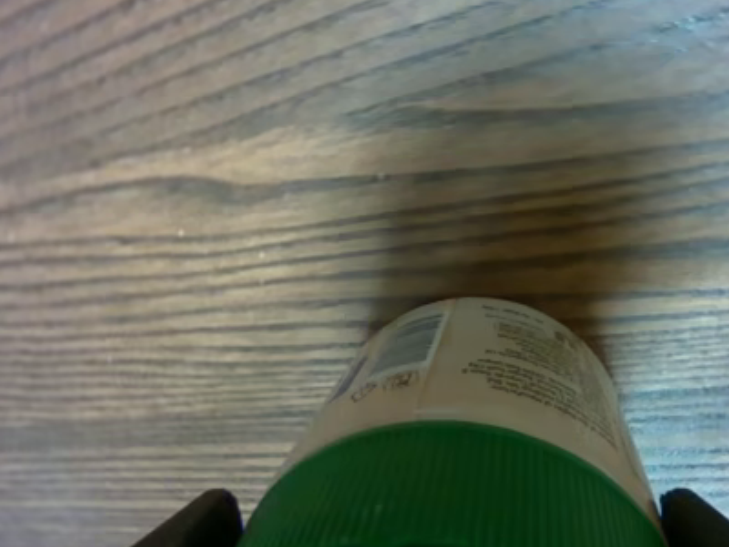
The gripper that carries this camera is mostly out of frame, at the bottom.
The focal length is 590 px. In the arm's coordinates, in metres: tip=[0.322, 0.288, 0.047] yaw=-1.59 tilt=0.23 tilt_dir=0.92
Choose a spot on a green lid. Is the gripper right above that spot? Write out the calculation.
Green lid: at (441, 527)
Where the gripper would land: (493, 383)
Error right in the picture ~ 0.006 m (as if seen from straight overhead; perspective puts the point's pixel left of the landing spot)
Error up in the picture ~ 0.022 m (as if seen from straight overhead; perspective puts the point's pixel below the landing spot)
Picture right, in the arm's axes = (cos(yaw), sin(yaw)) = (cos(-1.59), sin(-1.59)) = (-0.019, -1.000)
Picture up, in the arm's axes = (-sin(yaw), cos(yaw)) = (1.000, -0.019)
Move = error right * picture right + error up * picture up = 0.006 * (-0.019, -1.000) + 0.022 * (1.000, -0.019) = (0.022, -0.006) m
Target = tip + move = (0.322, 0.288) + (0.022, -0.006) = (0.344, 0.282) m
Distance to move = sqrt(0.022**2 + (-0.006)**2) = 0.023 m
Lined up (within 0.02 m)? 0.023 >= 0.02, so no
